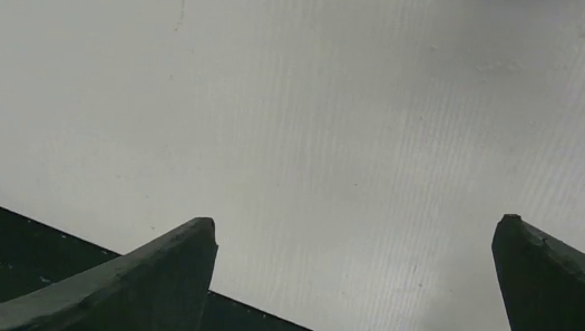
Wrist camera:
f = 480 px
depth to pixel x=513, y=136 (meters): 0.257
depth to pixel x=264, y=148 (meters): 0.332
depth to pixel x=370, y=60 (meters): 0.277
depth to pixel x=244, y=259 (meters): 0.380
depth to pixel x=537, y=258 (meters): 0.106
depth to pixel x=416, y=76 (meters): 0.269
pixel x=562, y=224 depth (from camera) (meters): 0.264
